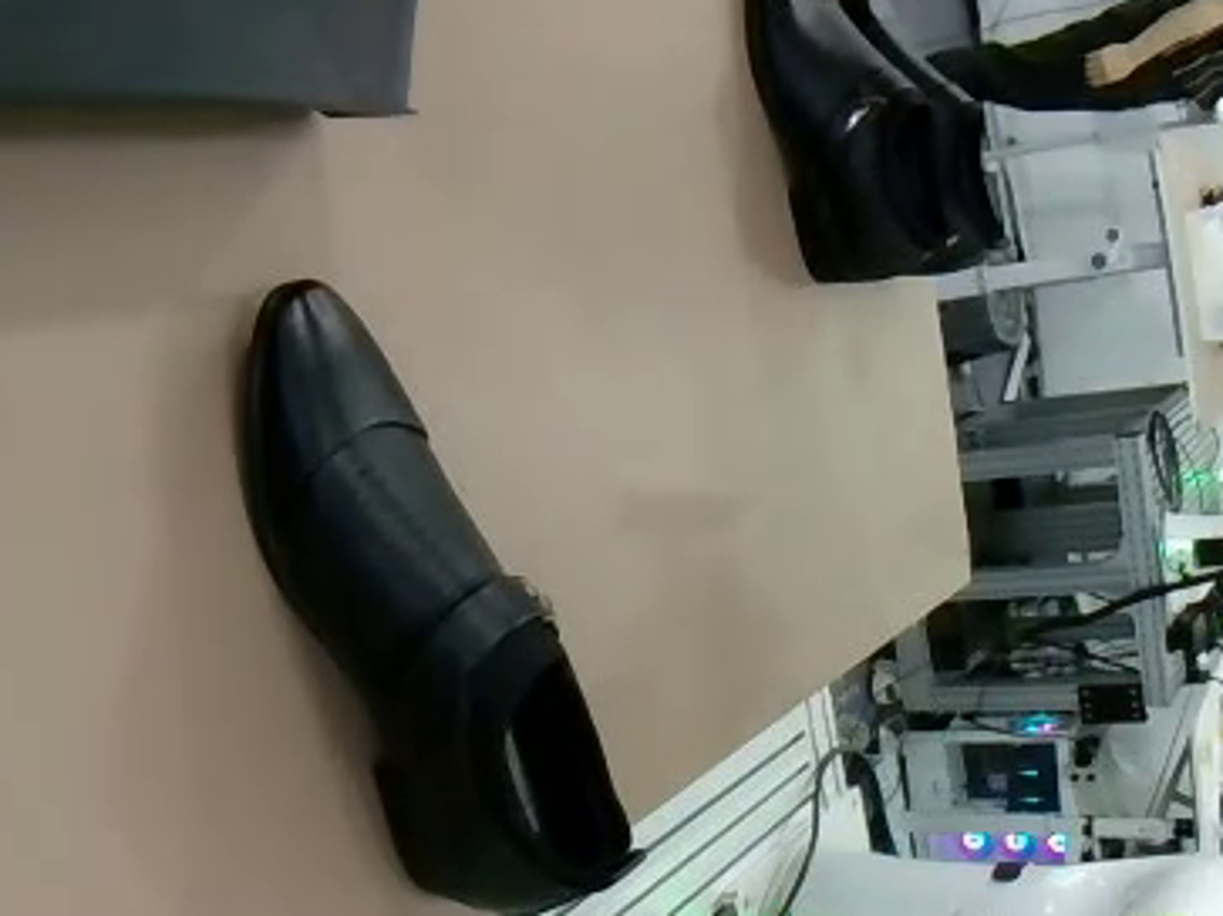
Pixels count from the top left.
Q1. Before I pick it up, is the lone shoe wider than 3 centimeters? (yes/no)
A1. yes

